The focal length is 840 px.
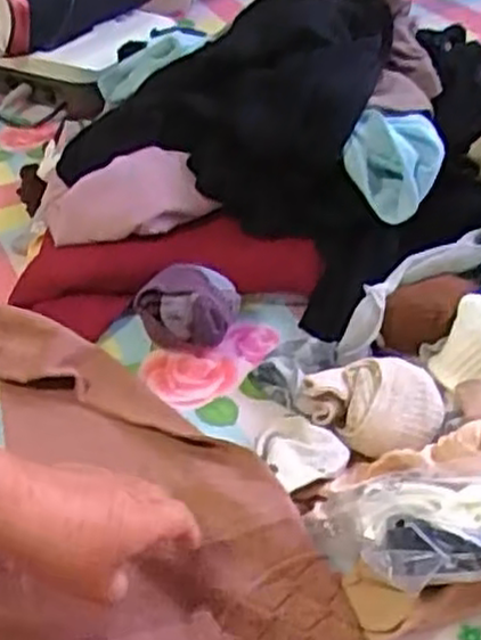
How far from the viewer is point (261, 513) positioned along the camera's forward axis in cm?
55.0

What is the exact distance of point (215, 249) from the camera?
75.3cm

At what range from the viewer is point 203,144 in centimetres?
75.9

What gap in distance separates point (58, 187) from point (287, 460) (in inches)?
14.91

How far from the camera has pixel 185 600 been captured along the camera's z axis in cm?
54.7

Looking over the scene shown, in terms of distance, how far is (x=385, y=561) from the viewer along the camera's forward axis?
48.2cm

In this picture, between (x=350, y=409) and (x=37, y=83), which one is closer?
(x=350, y=409)

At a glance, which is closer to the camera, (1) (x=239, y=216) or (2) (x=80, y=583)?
(2) (x=80, y=583)

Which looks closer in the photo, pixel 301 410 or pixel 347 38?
pixel 301 410

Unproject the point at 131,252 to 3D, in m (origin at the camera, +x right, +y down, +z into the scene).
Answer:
(-0.096, -0.060, 0.735)

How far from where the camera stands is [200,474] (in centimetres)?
60.4

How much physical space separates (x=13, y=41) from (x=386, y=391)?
71.8cm

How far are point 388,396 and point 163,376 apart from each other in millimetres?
193

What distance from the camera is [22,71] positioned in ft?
3.537

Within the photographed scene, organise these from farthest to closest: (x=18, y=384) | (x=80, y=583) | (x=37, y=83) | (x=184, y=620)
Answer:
(x=37, y=83)
(x=18, y=384)
(x=184, y=620)
(x=80, y=583)

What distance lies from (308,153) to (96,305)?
0.769 feet

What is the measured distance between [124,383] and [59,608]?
20.3 centimetres

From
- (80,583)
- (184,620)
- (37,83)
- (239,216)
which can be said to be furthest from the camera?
(37,83)

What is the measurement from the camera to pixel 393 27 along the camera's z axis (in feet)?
2.701

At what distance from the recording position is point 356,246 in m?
0.744

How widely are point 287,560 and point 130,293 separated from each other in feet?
0.978

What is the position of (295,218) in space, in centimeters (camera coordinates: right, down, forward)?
(4.9, -9.2, 75.8)

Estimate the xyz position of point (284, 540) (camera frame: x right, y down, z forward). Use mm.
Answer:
(28, 141, 542)
